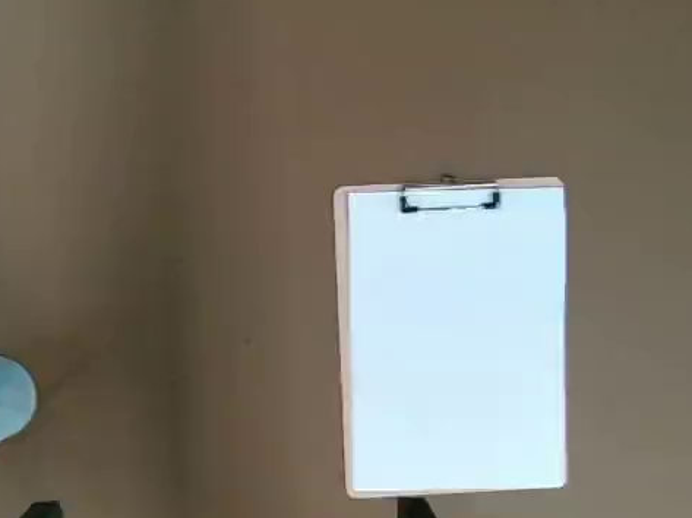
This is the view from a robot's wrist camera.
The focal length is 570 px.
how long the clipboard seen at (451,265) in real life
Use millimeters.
316 mm.
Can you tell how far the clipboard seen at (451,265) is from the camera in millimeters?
560 mm.
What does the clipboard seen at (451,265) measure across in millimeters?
225 mm.
